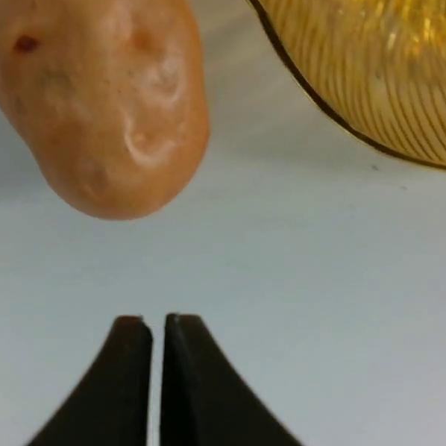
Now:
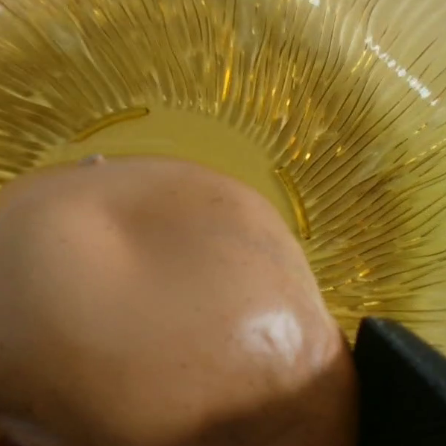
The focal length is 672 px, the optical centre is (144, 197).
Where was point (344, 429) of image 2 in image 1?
on the gripper
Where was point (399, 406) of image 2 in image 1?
on the gripper
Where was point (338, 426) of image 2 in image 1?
on the gripper
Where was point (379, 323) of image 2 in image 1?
on the gripper
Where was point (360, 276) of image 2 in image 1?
out of view
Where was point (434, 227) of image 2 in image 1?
out of view
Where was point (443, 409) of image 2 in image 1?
on the gripper
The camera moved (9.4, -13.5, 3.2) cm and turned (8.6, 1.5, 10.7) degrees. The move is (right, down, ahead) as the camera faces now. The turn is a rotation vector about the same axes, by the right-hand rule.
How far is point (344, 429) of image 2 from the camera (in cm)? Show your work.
Same point in image 1: it moves with the camera, so can't triangulate
Depth ≈ 9.9 cm
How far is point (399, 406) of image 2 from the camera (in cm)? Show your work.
Same point in image 1: it moves with the camera, so can't triangulate
Depth ≈ 9.9 cm
